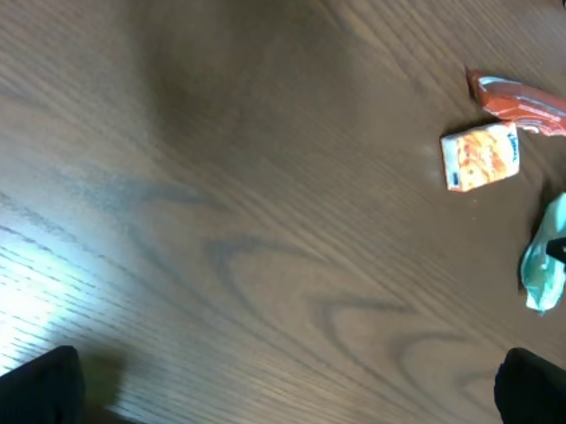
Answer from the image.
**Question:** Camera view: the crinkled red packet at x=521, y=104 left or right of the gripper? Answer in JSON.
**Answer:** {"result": "right"}

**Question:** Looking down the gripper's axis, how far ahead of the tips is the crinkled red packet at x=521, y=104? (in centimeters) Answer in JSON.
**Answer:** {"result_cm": 36}

